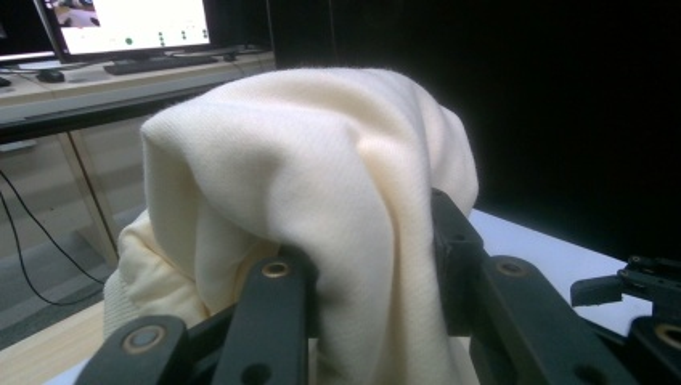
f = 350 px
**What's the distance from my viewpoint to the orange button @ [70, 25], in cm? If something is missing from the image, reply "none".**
none

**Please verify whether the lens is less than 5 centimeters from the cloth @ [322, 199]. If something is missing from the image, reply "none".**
no

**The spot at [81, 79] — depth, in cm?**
120.1 centimeters

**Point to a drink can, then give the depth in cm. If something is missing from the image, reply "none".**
none

